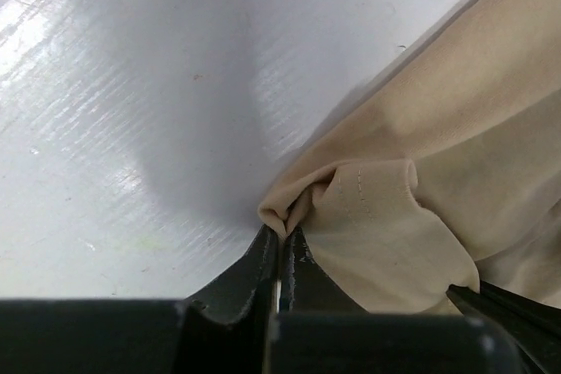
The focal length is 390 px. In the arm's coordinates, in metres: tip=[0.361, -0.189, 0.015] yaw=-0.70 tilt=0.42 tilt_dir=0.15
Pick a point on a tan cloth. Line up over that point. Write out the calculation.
Tan cloth: at (478, 165)
Spot straight below the gripper: (283, 230)
Gap right in the picture ≈ 0.080 m
Gap up in the picture ≈ 0.018 m
Picture right, in the arm's axes = (cos(yaw), sin(yaw)) = (cos(-0.70), sin(-0.70)) = (0.765, -0.644)
Picture up, in the arm's axes = (-sin(yaw), cos(yaw)) = (0.644, 0.765)
Move = gap right × picture right + gap up × picture up = 0.080 × (0.765, -0.644) + 0.018 × (0.644, 0.765) = (0.073, -0.038) m
Target = tip + move = (0.361, -0.189) + (0.073, -0.038) = (0.434, -0.227) m
Distance to move = √(0.073² + (-0.038)²) = 0.082 m
Lined up to begin with (within 0.02 m)? 0.082 ≥ 0.02, so no
